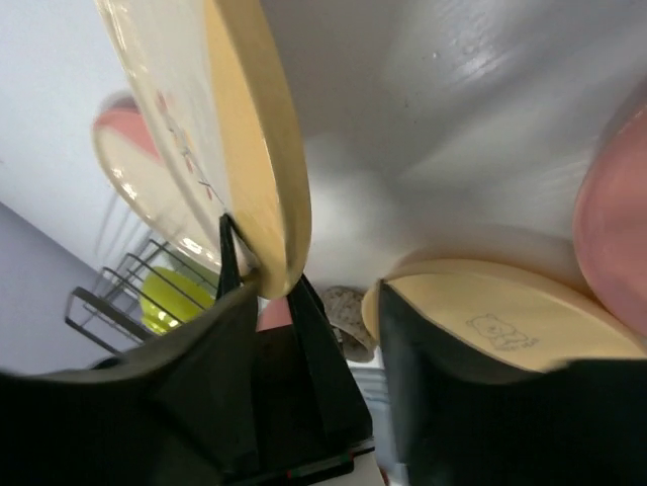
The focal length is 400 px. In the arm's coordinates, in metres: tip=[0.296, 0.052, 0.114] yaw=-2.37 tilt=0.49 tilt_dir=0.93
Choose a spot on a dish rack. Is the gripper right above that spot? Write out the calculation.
Dish rack: at (104, 313)
Spot straight below the gripper: (417, 130)
Offset right in the image ~ -0.235 m
Offset up in the image ~ -0.219 m
Image right, in the arm's axes = (cos(yaw), sin(yaw)) = (cos(-2.37), sin(-2.37)) = (-0.717, -0.697)
Image up, in the arm's axes = (-sin(yaw), cos(yaw)) = (0.697, -0.717)
Move = offset right * image right + offset up * image up = -0.235 * (-0.717, -0.697) + (-0.219) * (0.697, -0.717) = (0.016, 0.321) m
New position = tip + move = (0.296, 0.052) + (0.016, 0.321) = (0.312, 0.373) m
Length of the move = sqrt(0.016**2 + 0.321**2) = 0.321 m
Lined up (within 0.02 m)? 0.321 >= 0.02, so no
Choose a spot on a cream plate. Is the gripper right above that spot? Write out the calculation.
Cream plate: at (131, 164)
Spot straight below the gripper: (417, 130)
Offset right in the image ~ -0.251 m
Offset up in the image ~ -0.122 m
Image right, in the arm's axes = (cos(yaw), sin(yaw)) = (cos(-2.37), sin(-2.37)) = (-0.717, -0.697)
Image up, in the arm's axes = (-sin(yaw), cos(yaw)) = (0.697, -0.717)
Move = offset right * image right + offset up * image up = -0.251 * (-0.717, -0.697) + (-0.122) * (0.697, -0.717) = (0.095, 0.262) m
New position = tip + move = (0.296, 0.052) + (0.095, 0.262) = (0.391, 0.314) m
Length of the move = sqrt(0.095**2 + 0.262**2) = 0.279 m
Lined up (within 0.02 m)? 0.279 >= 0.02, so no
